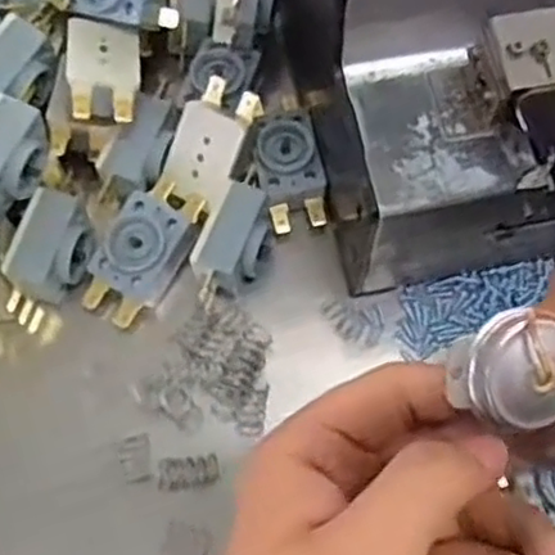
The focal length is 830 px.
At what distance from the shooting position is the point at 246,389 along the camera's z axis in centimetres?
30.4

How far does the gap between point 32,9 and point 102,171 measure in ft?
0.227

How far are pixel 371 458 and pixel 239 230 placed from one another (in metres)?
0.110

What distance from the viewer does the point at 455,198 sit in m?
0.257

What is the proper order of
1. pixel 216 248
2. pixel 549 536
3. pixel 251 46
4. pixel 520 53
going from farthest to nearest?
pixel 251 46, pixel 216 248, pixel 520 53, pixel 549 536

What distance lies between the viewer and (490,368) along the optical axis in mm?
170

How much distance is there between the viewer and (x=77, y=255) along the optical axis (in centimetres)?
32.3

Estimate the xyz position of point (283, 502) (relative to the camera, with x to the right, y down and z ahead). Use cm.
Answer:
(0.2, 6.1, 22.3)

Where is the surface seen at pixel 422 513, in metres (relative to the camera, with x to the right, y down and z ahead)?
(0.036, 0.059, 0.205)

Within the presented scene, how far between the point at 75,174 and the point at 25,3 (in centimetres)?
6.8

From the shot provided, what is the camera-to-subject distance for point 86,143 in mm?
336

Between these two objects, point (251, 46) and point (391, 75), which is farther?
point (251, 46)

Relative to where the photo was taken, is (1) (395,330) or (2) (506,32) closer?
(2) (506,32)

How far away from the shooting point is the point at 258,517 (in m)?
0.222

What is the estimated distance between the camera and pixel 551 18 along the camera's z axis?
0.802 ft

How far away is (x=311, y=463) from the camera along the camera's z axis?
23.3 cm

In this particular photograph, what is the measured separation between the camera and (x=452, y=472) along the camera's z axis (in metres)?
0.213

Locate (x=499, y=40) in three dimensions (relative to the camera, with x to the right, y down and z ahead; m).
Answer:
(0.066, -0.070, 0.245)

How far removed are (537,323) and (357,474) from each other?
8.5 cm

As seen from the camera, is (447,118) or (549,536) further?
(447,118)

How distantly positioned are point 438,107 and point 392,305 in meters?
0.089

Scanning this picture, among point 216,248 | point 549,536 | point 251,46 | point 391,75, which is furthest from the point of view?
point 251,46

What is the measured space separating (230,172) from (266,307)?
0.196ft
